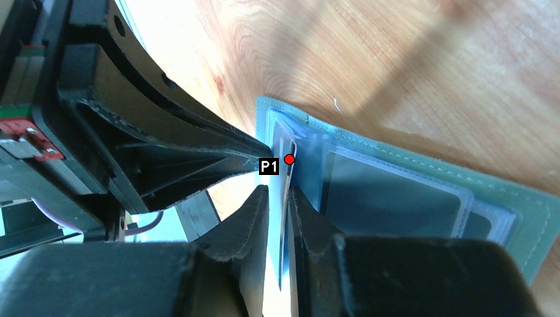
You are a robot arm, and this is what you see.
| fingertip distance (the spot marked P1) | 0.02 metres |
